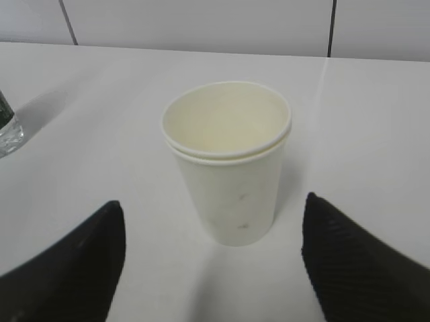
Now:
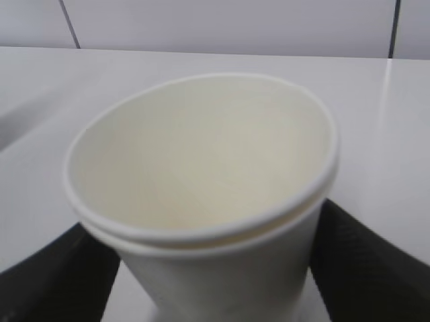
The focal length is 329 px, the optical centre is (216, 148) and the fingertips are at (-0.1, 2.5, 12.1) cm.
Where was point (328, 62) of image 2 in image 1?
[284, 59]
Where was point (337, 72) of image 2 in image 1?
[290, 67]
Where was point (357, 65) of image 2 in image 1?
[304, 61]
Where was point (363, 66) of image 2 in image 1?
[308, 62]
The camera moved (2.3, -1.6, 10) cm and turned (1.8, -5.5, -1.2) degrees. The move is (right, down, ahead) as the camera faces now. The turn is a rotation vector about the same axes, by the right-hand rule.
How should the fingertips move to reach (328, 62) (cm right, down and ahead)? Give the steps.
Match in image 1: (284, 59)
Lens distortion: small
Corrected for the turn = (284, 59) rotated by (-1.8, 5.5, 1.2) degrees = (319, 70)
Shift in x = 319 - 328 = -9 px, too small to triangulate
Depth by eye ~ 31.3 cm
Right of the camera = (x - centre x) * depth / focal length = (328 - 216) * 31.3 / 329 = 10.7 cm
Down from the camera = (y - centre y) * depth / focal length = (62 - 148) * 31.3 / 329 = -8.2 cm
From the fingertips = (right, down, depth) - fingertips = (10.7, -8.2, 31.3) - (-0.1, 2.5, 12.1) = (10.8, -10.7, 19.2) cm
If I closed now, would that point be between the fingertips? no
